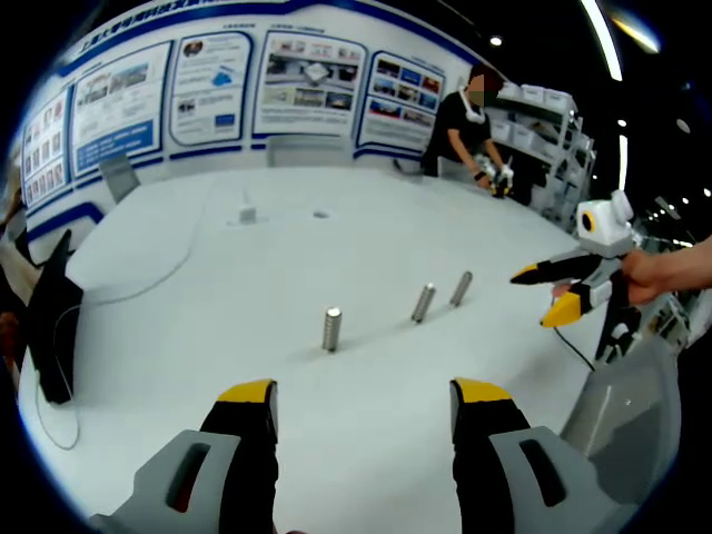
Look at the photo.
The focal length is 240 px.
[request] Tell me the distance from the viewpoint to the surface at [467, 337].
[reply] 28.7 cm from the camera.
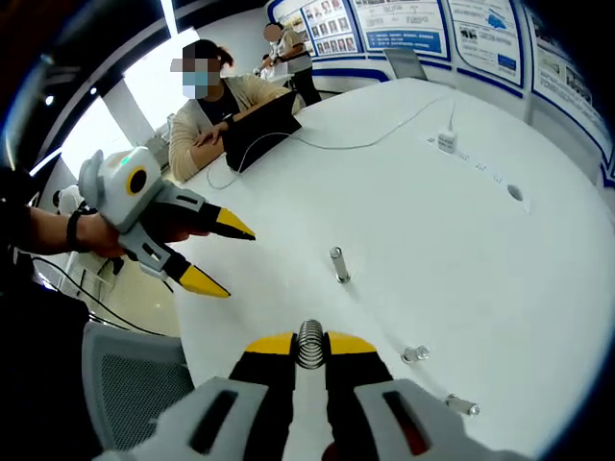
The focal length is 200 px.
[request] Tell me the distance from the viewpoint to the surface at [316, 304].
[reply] 22.1 cm from the camera.
